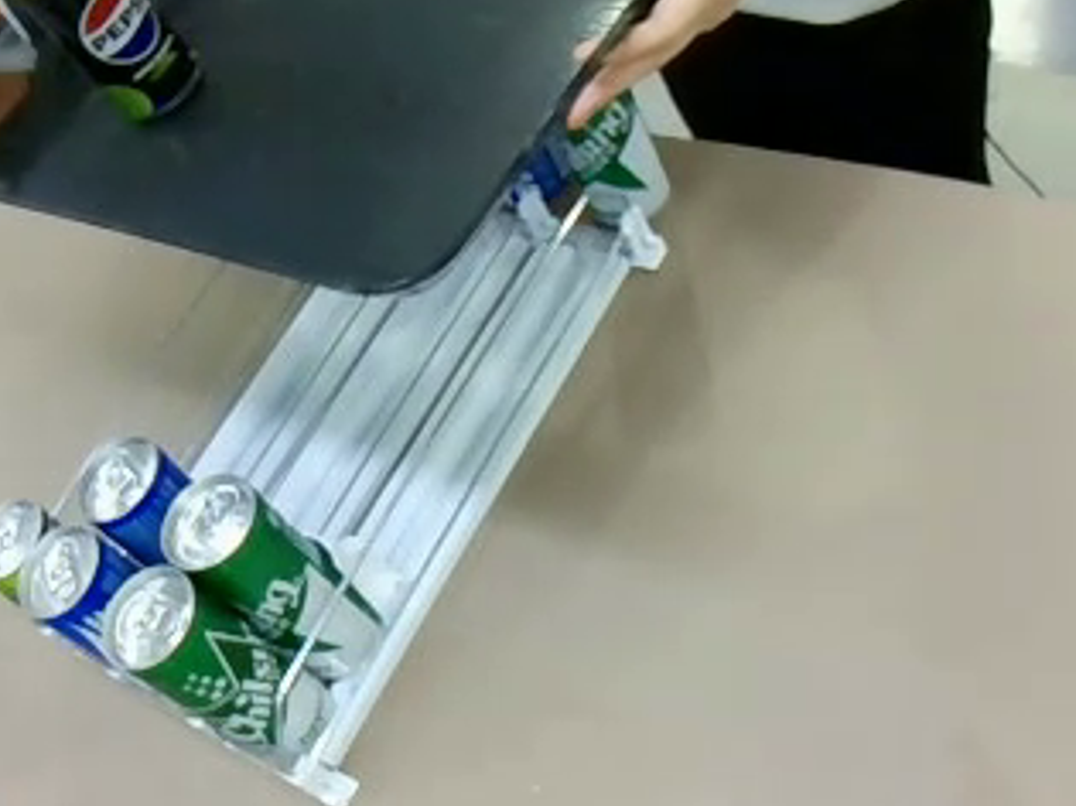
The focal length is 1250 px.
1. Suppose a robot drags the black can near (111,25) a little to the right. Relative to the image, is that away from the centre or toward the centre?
toward the centre
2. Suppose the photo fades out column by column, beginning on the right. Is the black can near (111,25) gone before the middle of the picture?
no
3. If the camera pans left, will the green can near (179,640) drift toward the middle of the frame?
yes
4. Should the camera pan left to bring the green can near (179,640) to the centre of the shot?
yes
